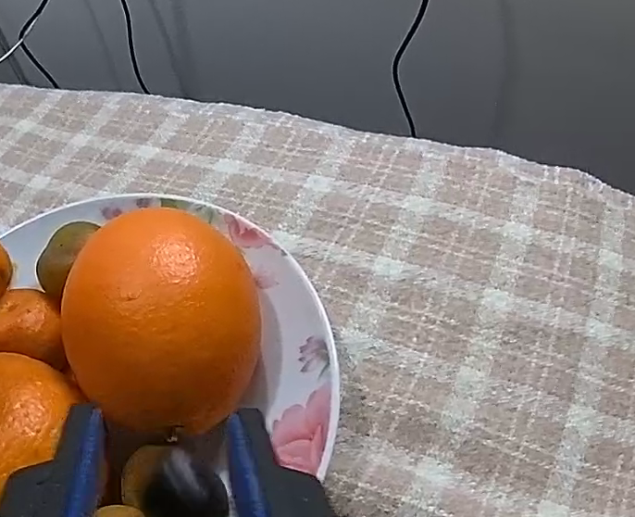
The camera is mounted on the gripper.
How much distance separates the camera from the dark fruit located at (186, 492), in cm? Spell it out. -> fifteen centimetres
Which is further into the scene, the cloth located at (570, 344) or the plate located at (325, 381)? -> the cloth
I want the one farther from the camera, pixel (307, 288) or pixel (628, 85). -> pixel (628, 85)
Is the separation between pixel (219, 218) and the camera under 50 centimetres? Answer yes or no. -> yes
